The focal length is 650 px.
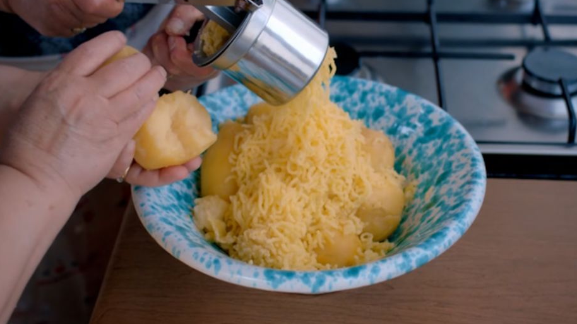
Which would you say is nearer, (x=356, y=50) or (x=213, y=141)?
(x=213, y=141)

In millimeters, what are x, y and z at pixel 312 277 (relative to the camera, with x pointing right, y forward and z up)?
(24, 649, -115)

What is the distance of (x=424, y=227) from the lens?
766 millimetres

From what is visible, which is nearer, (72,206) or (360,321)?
(72,206)

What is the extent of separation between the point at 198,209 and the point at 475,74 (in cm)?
58

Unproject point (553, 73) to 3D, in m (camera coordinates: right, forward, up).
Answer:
(0.43, 1.04, 0.14)

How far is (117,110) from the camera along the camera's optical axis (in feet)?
2.14

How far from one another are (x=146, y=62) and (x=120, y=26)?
561 mm

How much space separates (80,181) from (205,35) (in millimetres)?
263

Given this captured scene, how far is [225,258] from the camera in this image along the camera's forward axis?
675 mm

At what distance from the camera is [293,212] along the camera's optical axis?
2.55 feet

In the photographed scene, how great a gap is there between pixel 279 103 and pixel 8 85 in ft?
1.46

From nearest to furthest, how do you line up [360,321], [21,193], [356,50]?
[21,193] → [360,321] → [356,50]

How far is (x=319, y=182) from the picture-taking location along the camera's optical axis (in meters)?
0.80

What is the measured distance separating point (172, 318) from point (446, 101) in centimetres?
56

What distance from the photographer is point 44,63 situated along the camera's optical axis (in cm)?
121

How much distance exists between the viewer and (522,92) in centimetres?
107

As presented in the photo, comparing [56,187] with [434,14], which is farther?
[434,14]

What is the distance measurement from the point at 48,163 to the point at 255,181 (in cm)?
26

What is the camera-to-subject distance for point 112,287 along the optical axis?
81 centimetres

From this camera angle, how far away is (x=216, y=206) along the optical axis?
0.82 m

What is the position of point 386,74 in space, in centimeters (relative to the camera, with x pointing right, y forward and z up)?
(17, 114, 15)

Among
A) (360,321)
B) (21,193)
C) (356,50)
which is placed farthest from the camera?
(356,50)
